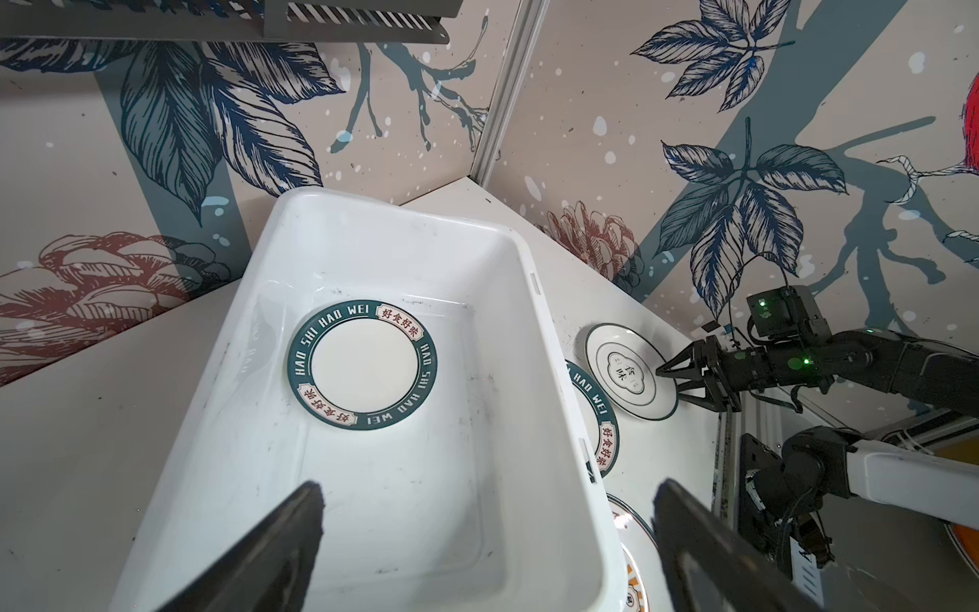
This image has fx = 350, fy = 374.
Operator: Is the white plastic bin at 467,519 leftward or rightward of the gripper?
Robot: left
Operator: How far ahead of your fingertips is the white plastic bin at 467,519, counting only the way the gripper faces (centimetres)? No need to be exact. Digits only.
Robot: 18
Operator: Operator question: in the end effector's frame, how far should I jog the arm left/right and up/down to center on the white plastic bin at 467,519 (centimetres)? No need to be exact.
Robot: left by 2, then down by 29
